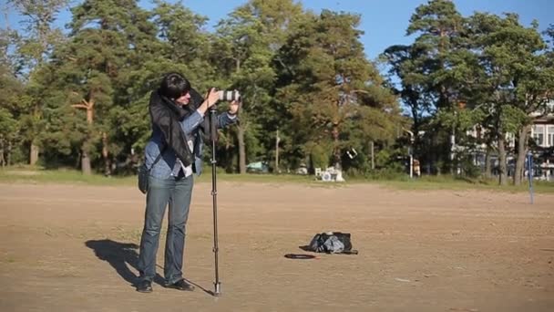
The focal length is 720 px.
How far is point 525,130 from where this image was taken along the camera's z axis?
43750 mm

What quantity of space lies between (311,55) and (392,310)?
42435 mm

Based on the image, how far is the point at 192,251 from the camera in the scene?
9.35 meters

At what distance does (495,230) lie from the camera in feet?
42.7

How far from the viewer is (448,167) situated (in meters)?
55.2

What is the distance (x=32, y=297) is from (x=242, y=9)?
58449mm

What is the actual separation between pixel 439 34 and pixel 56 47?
27.8 metres

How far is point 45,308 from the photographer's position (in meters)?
5.46

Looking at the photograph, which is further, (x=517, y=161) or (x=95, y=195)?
(x=517, y=161)

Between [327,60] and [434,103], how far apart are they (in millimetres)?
12624

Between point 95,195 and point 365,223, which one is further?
point 95,195

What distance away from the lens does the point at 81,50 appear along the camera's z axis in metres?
49.2

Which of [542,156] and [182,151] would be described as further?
[542,156]

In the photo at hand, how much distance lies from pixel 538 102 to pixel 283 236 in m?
35.4

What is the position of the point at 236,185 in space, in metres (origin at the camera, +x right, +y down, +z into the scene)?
(-2.08, 1.52, 36.88)

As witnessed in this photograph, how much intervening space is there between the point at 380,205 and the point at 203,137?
15.6 metres

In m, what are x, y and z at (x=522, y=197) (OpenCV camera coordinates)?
(9.93, 1.68, 29.12)

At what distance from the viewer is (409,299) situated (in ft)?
19.8

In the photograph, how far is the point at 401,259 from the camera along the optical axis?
8586mm

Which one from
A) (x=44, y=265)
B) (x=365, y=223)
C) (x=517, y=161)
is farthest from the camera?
(x=517, y=161)

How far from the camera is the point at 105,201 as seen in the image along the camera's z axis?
72.4 feet

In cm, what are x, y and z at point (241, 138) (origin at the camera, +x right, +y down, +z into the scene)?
(-259, -131, 5316)

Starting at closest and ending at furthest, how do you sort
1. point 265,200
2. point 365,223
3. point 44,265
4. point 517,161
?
point 44,265, point 365,223, point 265,200, point 517,161
